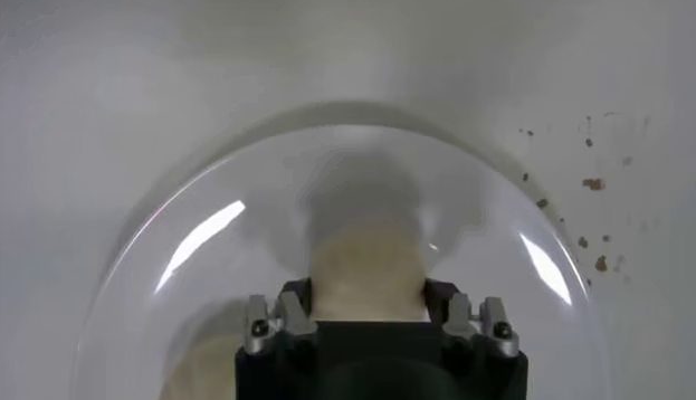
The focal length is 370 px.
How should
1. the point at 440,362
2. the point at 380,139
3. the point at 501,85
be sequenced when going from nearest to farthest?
the point at 440,362 < the point at 380,139 < the point at 501,85

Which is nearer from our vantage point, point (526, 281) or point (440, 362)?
point (440, 362)

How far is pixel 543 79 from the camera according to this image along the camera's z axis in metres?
0.25

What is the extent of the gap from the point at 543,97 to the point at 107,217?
0.30 meters

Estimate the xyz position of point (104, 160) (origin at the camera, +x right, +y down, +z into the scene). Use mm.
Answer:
(-158, -26, 237)

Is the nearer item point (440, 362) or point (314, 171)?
point (440, 362)

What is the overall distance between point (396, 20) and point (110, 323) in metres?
0.26

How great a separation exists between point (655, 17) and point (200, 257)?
354 mm

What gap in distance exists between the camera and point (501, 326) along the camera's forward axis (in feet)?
0.51

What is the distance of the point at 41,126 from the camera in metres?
0.24

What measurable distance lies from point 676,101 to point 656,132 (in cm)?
2.7

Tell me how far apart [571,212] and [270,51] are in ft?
0.77

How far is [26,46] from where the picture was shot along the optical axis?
0.24 metres

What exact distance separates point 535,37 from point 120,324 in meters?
0.33

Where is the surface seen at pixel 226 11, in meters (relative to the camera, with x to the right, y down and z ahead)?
(-0.082, -0.126, 0.245)

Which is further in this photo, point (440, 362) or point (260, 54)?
point (260, 54)

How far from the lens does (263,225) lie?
0.751 feet

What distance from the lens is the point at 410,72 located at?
0.819 ft

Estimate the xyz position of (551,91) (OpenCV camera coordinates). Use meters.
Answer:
(0.143, -0.077, 0.254)

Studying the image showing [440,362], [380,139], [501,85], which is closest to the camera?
[440,362]

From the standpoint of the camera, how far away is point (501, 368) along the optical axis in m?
0.14

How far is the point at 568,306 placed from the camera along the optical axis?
0.24 metres

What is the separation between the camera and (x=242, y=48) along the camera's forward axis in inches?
9.62
